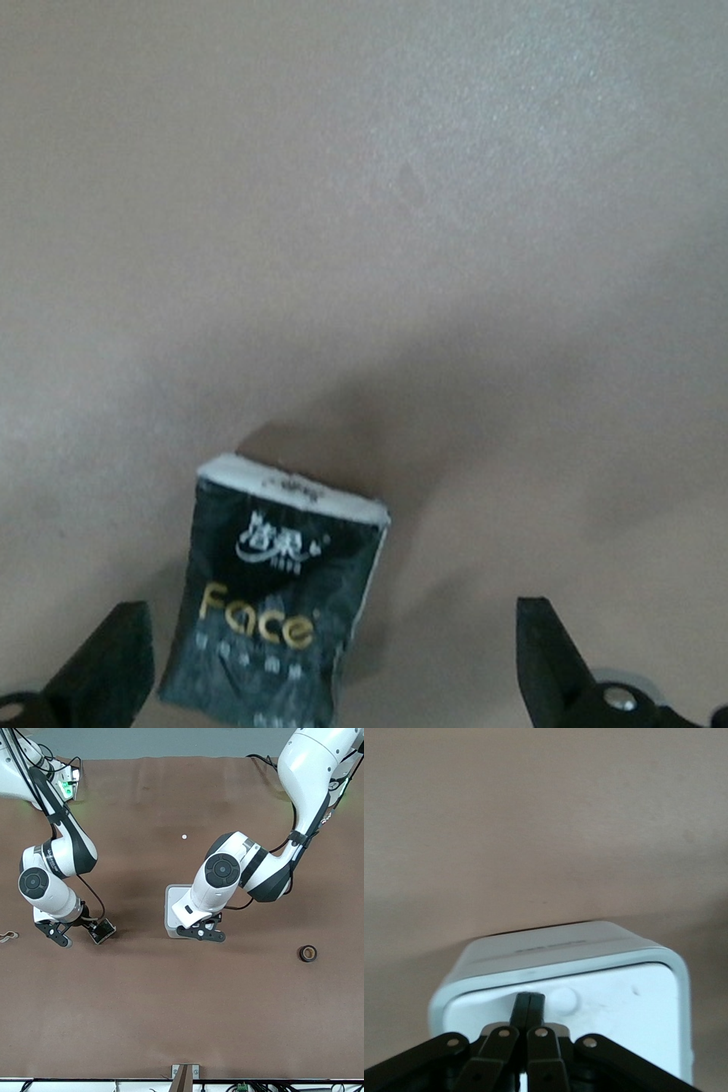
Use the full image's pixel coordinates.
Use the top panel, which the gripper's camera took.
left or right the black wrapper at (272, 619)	left
